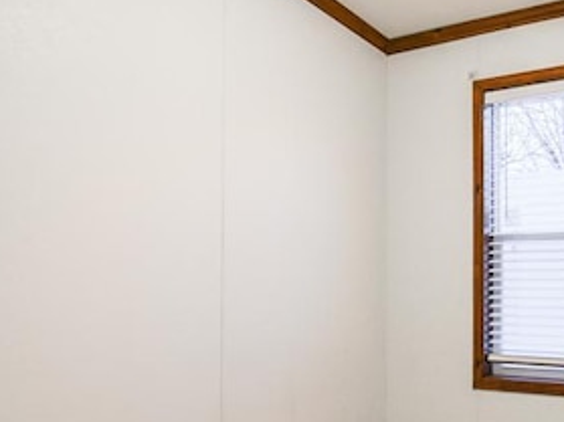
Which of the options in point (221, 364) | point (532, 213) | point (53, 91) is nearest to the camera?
point (53, 91)

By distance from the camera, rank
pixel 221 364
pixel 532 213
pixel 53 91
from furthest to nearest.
pixel 532 213 → pixel 221 364 → pixel 53 91

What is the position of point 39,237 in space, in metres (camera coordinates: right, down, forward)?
(-0.69, 0.09, 1.94)

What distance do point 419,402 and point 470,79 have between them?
1849 millimetres

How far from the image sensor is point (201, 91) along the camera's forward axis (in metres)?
2.48

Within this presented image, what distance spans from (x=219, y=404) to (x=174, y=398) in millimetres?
226

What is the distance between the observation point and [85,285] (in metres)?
2.04

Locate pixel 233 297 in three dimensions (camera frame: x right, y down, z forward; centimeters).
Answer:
(-18, 36, 253)

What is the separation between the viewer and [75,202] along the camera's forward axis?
2.04 m

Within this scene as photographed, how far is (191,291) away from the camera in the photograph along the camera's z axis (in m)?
2.36

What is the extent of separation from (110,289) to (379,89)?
2090 mm

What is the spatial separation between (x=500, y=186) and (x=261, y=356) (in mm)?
1573

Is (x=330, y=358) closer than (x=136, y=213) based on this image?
No

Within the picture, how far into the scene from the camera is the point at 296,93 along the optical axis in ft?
9.69

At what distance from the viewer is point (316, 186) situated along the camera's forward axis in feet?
9.94

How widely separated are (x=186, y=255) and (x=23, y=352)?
66 centimetres

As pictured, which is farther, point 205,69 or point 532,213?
point 532,213

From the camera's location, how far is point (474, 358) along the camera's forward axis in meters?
3.08

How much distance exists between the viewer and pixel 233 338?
2.51 meters

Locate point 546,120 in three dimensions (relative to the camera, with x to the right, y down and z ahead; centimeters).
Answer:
(140, -48, 300)

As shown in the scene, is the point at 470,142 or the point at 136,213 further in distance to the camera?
the point at 470,142

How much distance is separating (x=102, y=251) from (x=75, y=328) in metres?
0.26

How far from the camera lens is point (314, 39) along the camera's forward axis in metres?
3.11
